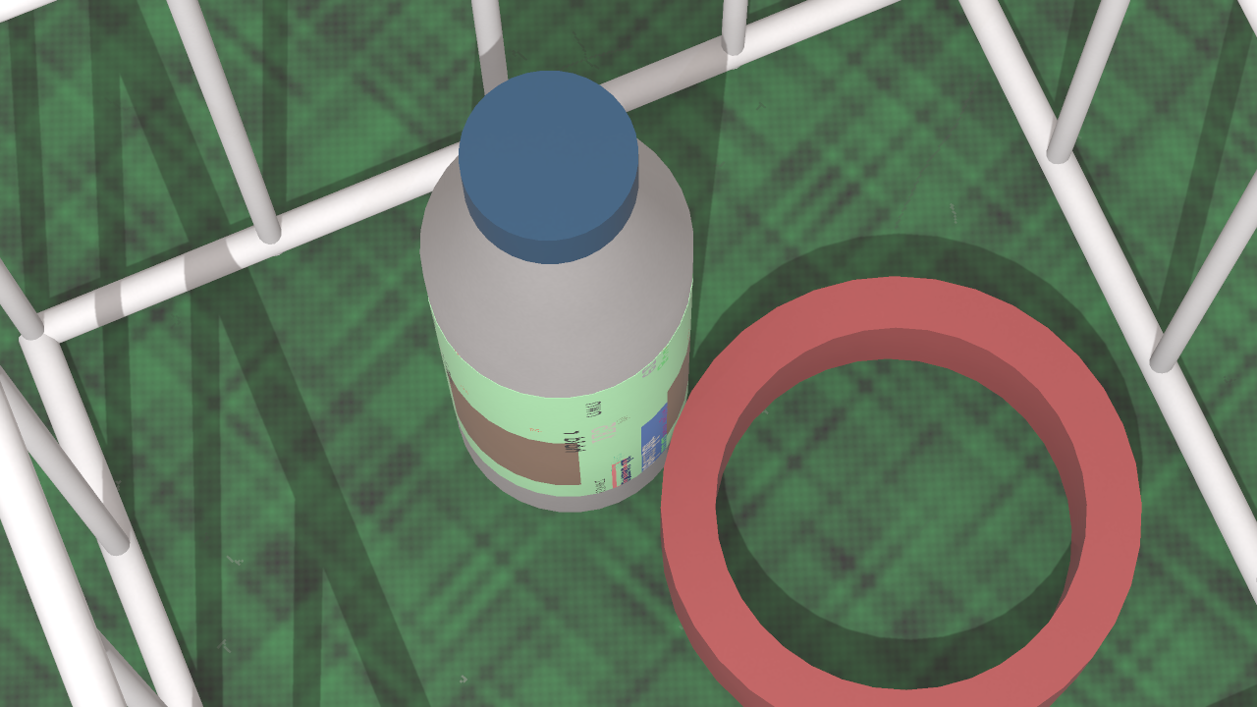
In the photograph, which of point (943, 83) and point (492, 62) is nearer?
point (492, 62)

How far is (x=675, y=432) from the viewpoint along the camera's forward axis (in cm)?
64.9

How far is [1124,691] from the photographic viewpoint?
658 millimetres

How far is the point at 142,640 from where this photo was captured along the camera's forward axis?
654mm

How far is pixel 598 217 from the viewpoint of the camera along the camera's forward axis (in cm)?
52.1

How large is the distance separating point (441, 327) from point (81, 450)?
0.121 metres

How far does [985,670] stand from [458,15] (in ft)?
0.608

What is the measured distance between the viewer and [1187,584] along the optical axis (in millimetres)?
664

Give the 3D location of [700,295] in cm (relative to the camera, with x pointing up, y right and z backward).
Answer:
(1.3, 1.6, -68.2)

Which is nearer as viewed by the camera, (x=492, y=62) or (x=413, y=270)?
(x=492, y=62)

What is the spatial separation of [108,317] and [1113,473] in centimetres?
21.5

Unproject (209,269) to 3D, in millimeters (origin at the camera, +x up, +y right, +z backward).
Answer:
(18, -90, -676)

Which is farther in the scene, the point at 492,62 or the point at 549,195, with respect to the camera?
the point at 492,62

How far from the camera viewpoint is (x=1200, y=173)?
0.689m

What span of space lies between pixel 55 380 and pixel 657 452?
0.130m

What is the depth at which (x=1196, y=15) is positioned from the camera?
2.294 feet

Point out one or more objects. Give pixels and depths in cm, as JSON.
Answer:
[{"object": "bottle", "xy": [561, 294], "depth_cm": 54.4}]

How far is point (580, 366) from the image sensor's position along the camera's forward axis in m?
0.562
